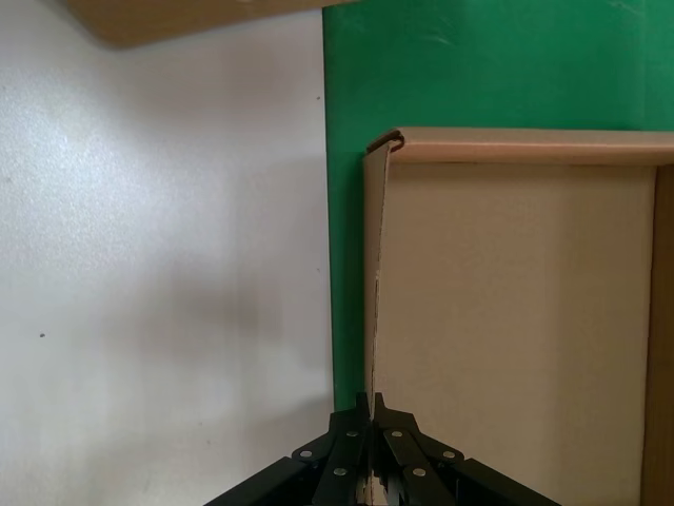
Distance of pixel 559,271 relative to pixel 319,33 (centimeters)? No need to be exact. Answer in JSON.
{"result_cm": 18}
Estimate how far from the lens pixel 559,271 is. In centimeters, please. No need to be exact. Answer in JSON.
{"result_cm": 23}
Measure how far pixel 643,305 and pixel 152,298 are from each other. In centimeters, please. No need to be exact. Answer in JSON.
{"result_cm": 28}
